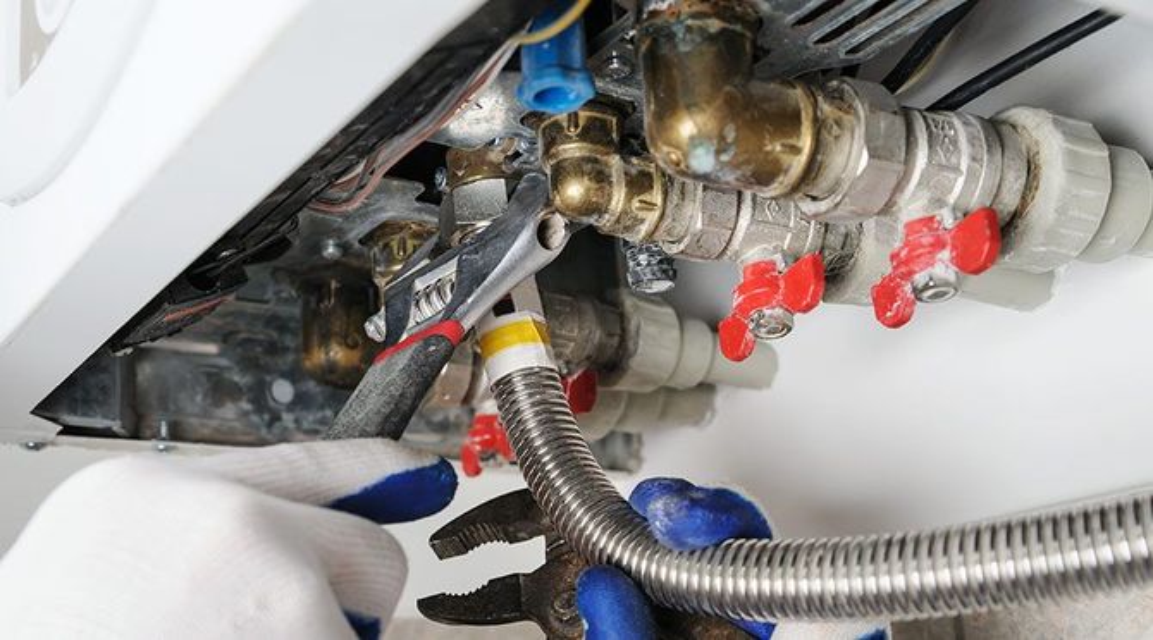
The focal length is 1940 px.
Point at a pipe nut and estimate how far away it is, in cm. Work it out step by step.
Position in the image: (854, 152)
Opposite edges: (840, 221), (869, 83)
Size in pixels = √((869 - 840)² + (221 - 83)²) = 141 px
Actual size ≈ 3.7 cm
Depth = focal length × actual size / size in pixels = 1940 × 3.7 / 141 = 50.9 cm
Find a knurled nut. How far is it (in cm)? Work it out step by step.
Position in the image: (1055, 191)
Opposite edges: (1043, 272), (1064, 117)
Size in pixels = √((1064 - 1043)² + (272 - 117)²) = 156 px
Actual size ≈ 4.3 cm
Depth = focal length × actual size / size in pixels = 1940 × 4.3 / 156 = 53.5 cm
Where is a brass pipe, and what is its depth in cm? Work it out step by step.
Position in the image: (601, 174)
Opposite edges: (549, 117), (656, 238)
Size in pixels = √((656 - 549)² + (238 - 117)²) = 162 px
Actual size ≈ 4.6 cm
Depth = focal length × actual size / size in pixels = 1940 × 4.6 / 162 = 55.1 cm
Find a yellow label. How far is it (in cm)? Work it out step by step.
Position in the image: (513, 336)
Opposite edges: (480, 344), (546, 327)
Size in pixels = √((546 - 480)² + (344 - 327)²) = 68 px
Actual size ≈ 2.2 cm
Depth = focal length × actual size / size in pixels = 1940 × 2.2 / 68 = 62.8 cm
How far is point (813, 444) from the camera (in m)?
0.718
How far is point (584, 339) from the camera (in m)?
0.712
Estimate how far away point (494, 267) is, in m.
0.600
